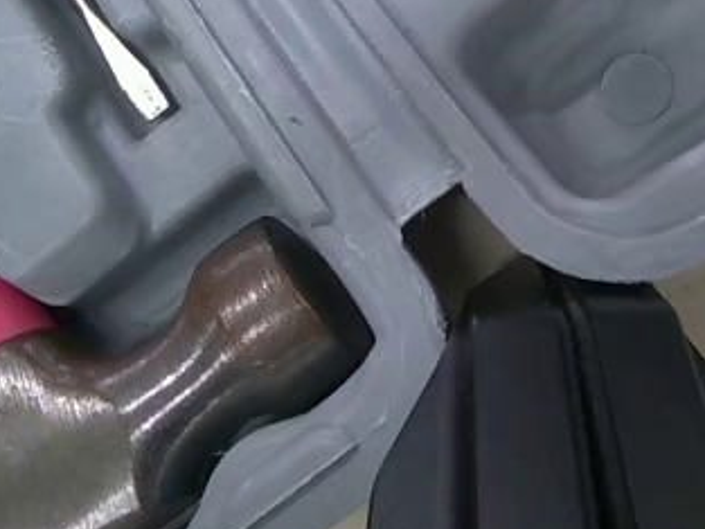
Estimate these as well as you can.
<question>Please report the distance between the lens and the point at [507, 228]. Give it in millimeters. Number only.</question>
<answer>86</answer>
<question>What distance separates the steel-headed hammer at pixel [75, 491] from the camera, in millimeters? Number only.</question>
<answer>101</answer>
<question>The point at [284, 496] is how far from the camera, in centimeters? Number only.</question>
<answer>9.1</answer>
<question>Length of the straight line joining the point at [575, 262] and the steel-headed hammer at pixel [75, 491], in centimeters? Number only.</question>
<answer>5.8</answer>
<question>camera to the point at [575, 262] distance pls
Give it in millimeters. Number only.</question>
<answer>83</answer>
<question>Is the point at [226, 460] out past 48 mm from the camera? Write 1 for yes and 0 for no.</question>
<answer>1</answer>
